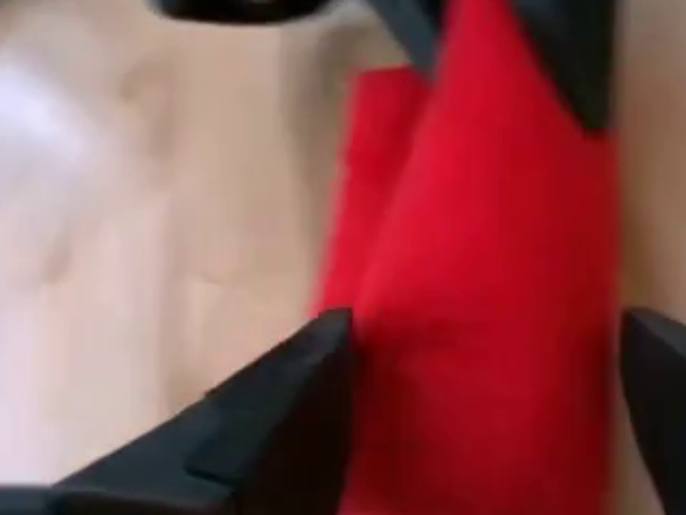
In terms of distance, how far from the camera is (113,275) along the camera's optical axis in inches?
9.68

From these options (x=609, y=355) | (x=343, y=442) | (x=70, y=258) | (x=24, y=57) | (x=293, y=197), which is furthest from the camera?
(x=24, y=57)

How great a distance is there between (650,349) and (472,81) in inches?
2.38

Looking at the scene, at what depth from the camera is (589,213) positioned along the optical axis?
4.77 inches

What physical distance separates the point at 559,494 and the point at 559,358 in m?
0.02

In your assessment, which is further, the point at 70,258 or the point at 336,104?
the point at 70,258

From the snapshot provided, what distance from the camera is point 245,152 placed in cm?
23.9

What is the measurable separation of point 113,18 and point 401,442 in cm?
32.8

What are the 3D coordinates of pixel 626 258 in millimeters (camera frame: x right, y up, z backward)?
(60, 0, -142)

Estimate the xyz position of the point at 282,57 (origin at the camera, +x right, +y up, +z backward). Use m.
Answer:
(-0.021, 0.073, -0.258)

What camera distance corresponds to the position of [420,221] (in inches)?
4.63

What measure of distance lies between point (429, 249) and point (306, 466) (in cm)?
4.8

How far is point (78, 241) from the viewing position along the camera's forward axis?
271 millimetres

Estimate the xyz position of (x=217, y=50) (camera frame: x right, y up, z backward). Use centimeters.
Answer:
(-5.0, 8.4, -28.9)

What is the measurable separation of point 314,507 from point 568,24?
3.66 inches

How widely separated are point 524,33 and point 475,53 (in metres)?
0.01

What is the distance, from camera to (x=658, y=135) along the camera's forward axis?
15.2cm

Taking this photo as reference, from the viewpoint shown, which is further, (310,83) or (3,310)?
(3,310)

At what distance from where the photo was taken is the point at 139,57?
0.33m

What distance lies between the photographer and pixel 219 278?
0.21 metres

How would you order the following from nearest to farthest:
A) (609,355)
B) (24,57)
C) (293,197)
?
(609,355) < (293,197) < (24,57)

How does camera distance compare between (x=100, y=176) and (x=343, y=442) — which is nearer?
(x=343, y=442)

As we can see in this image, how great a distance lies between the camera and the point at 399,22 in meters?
0.16
